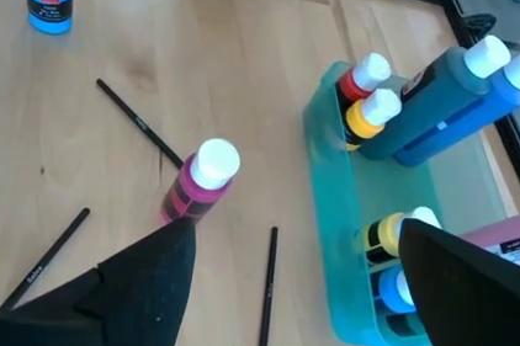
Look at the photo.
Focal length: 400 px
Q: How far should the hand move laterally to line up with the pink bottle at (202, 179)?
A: Left: 5 centimeters.
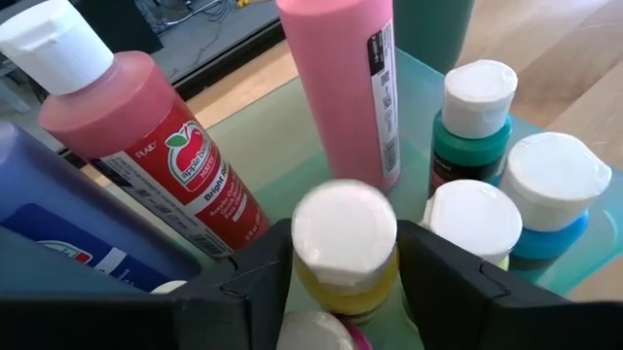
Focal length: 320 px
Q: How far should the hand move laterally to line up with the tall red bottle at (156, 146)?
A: Left: 8 centimeters.
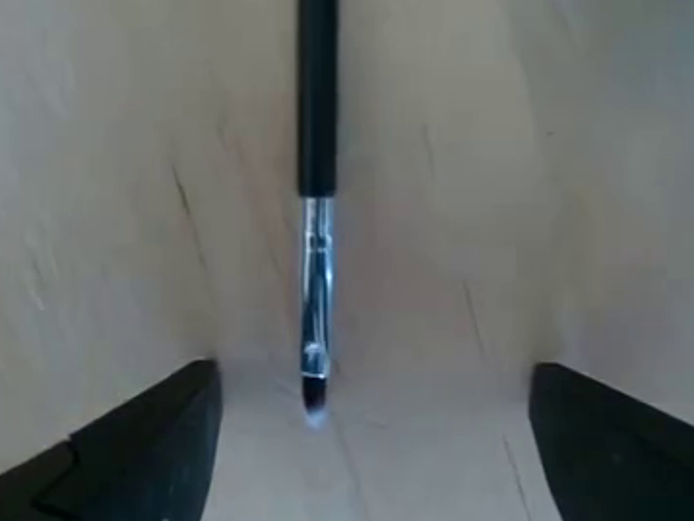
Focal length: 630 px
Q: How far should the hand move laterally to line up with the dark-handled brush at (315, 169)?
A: Left: 1 centimeter.
